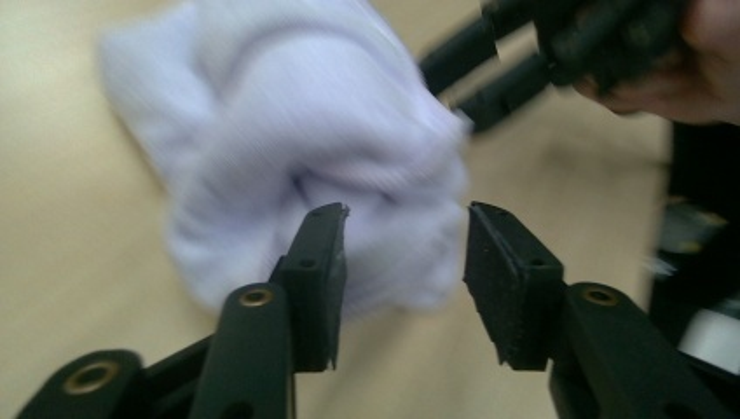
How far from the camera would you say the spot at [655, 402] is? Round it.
0.05 meters
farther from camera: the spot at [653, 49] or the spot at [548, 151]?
the spot at [548, 151]
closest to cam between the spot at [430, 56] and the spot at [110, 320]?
the spot at [110, 320]
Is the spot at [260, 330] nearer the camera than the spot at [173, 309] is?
yes
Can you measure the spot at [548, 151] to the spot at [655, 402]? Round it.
0.26 meters
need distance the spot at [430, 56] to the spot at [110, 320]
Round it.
0.18 meters
